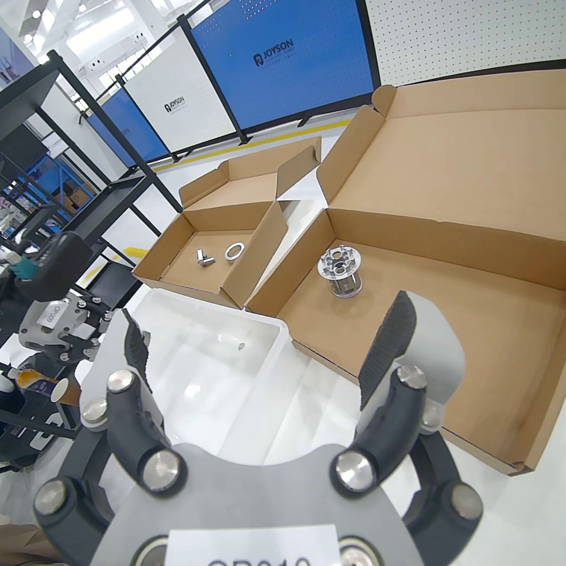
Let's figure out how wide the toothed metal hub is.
That'd be about 4.9 cm.
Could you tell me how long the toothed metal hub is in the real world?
I make the toothed metal hub about 7.4 cm.
